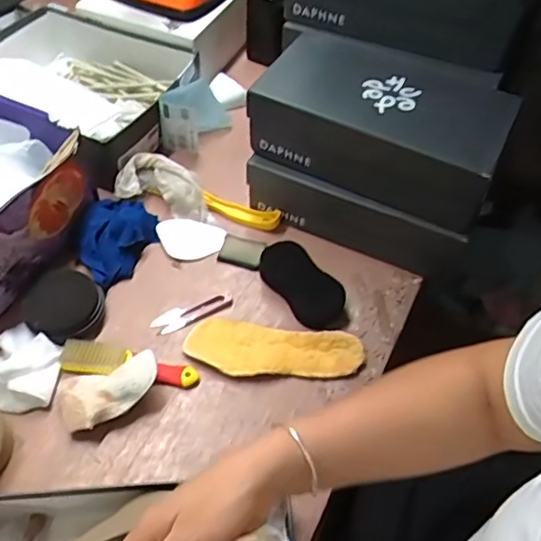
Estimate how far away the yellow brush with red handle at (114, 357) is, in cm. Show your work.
Opposite edges: (60, 356), (200, 375)
Real size ≈ 16.4 cm
Size in the image = sqrt((200 - 60)^2 + (375 - 356)^2) = 141 px
Focal length ≈ 550 px
Depth = focal length * real size / size in the image = 550 * 16.4 / 141 = 64.0 cm
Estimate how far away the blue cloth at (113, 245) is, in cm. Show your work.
Opposite edges: (106, 198), (106, 291)
Real size ≈ 12.3 cm
Size in the image = 291 - 198 = 93 px
Depth = focal length * real size / size in the image = 550 * 12.3 / 93 = 72.7 cm
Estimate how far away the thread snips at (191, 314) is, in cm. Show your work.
Opposite edges: (152, 328), (230, 295)
Real size ≈ 10.8 cm
Size in the image = sqrt((230 - 152)^2 + (328 - 295)^2) = 85 px
Depth = focal length * real size / size in the image = 550 * 10.8 / 85 = 69.9 cm
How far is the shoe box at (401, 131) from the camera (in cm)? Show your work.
Opposite edges: (248, 90), (490, 185)
Real size ≈ 33.4 cm
Size in the image = sqrt((490 - 248)^2 + (185 - 90)^2) = 260 px
Depth = focal length * real size / size in the image = 550 * 33.4 / 260 = 70.7 cm
